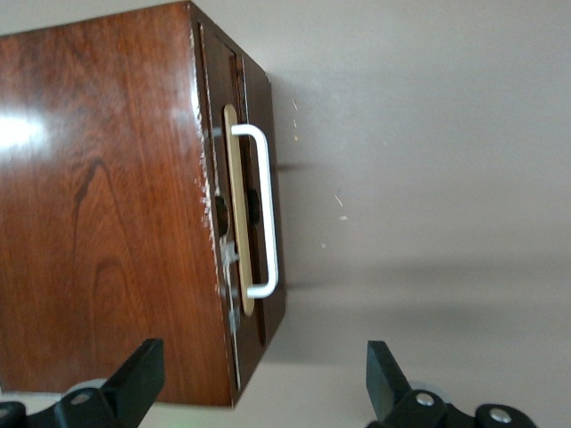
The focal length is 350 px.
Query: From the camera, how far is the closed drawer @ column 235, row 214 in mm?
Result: The depth at the closed drawer @ column 235, row 214 is 323 millimetres.
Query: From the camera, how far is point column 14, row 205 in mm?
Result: The depth at point column 14, row 205 is 321 millimetres.
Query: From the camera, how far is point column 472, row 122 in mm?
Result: The depth at point column 472, row 122 is 421 millimetres.
